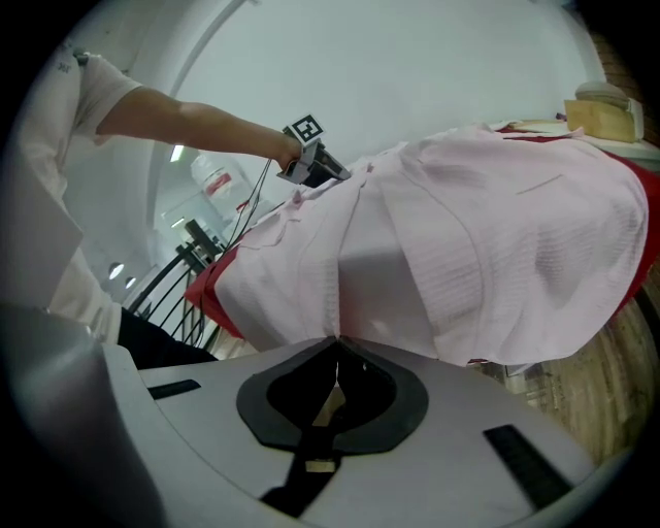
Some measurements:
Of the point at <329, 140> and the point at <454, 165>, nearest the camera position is the point at <454, 165>.
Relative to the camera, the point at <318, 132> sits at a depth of 279 mm.
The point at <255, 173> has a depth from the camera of 893 mm.
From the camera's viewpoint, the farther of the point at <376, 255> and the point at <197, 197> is the point at <197, 197>.
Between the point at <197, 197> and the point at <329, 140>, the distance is 4433 mm.
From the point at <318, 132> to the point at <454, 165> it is 289 mm.
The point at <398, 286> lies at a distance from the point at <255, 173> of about 1159 mm.
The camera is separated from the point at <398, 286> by 103 mm.
